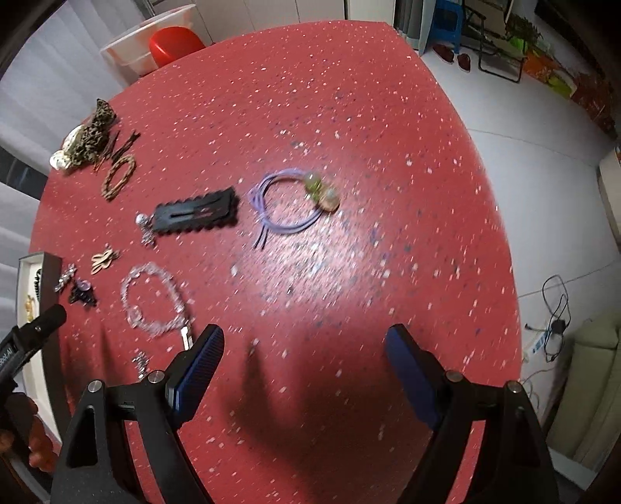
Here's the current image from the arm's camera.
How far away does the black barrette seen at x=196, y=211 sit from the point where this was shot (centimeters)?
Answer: 17.0 cm
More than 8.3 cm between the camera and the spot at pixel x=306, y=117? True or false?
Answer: True
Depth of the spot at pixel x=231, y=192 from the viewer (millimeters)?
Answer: 165 mm
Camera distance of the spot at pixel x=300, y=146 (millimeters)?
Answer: 177 mm
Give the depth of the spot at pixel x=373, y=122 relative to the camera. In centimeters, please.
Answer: 17.4 cm
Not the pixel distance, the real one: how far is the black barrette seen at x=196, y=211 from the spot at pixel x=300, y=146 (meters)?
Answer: 0.098 m
